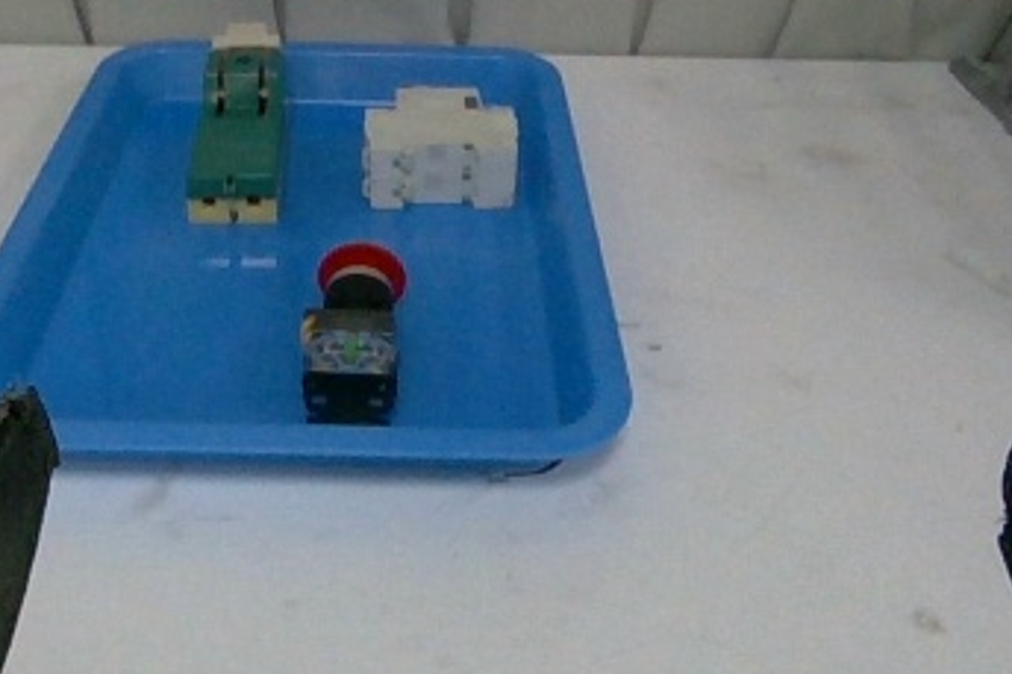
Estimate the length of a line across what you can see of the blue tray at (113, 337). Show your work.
True size: about 25.9 cm
Edge pixels: (5, 244), (602, 260)
Apparent size = sqrt((602 - 5)^2 + (260 - 244)^2) = 597 px
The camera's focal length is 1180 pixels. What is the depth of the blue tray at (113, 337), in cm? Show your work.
Depth = focal length * true size / apparent size = 1180 * 25.9 / 597 = 51.2 cm
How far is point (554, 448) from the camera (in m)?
0.42
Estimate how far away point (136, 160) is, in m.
0.63
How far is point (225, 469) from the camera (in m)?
0.44
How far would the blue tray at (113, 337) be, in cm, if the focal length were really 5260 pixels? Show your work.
Depth = focal length * true size / apparent size = 5260 * 25.9 / 597 = 228.2 cm
